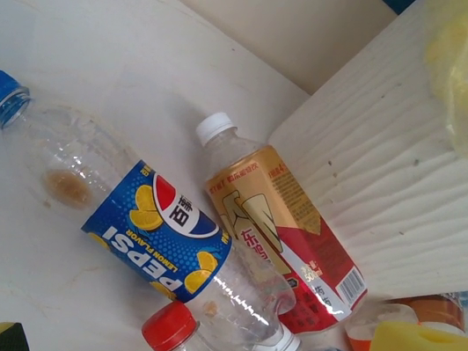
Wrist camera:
From the camera's view, which side of the red-and-gold bottle located at (284, 237) faces away from the Pepsi bottle located at (161, 229), left or right, so a sideways reach there won't hit the Pepsi bottle located at (161, 229)?
Right
Starting at the red-and-gold bottle located at (284, 237) in the picture, which direction, right or left, leads horizontally to the Pepsi bottle located at (161, 229)?
Left
